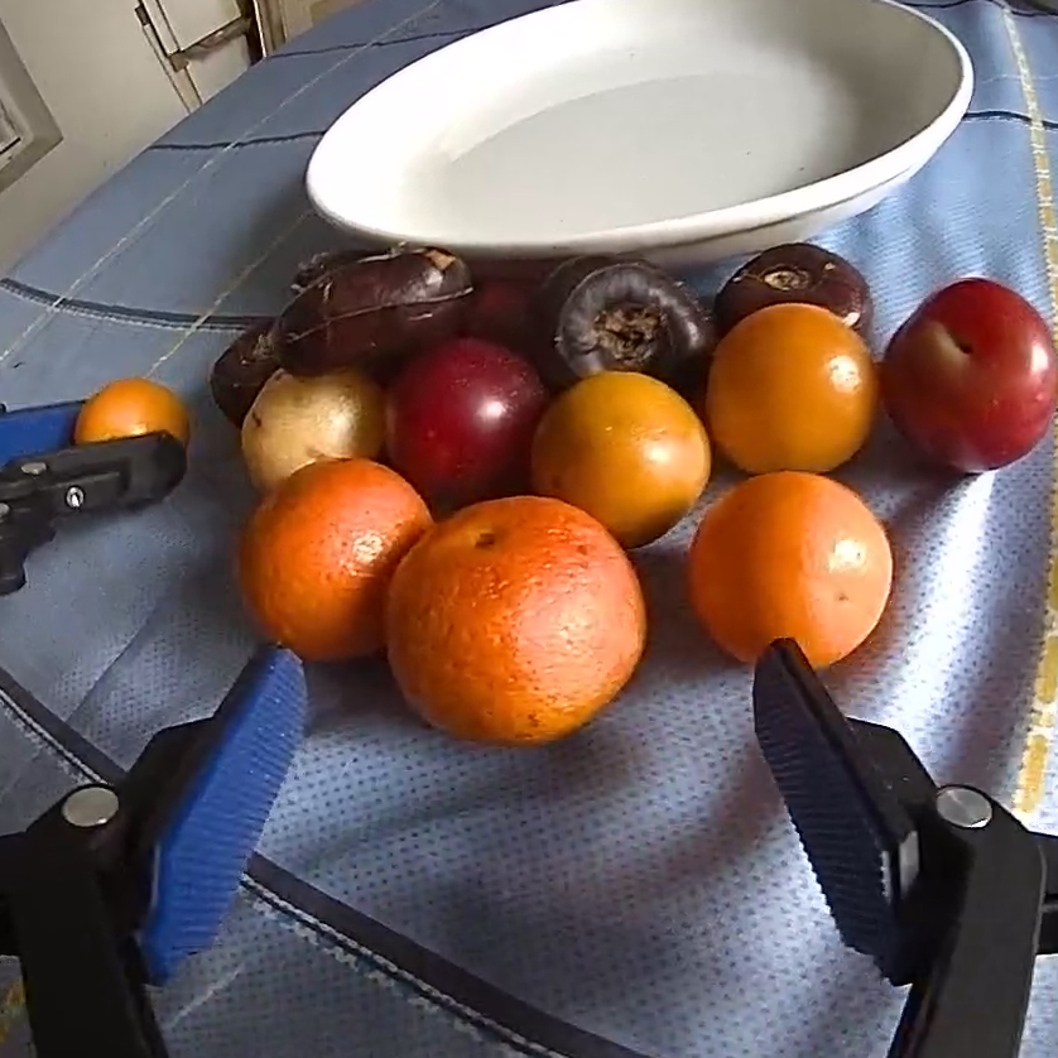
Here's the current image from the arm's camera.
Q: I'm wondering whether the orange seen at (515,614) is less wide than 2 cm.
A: no
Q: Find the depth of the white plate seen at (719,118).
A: about 28.9 cm
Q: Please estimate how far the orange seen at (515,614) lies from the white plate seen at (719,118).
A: about 24.6 cm
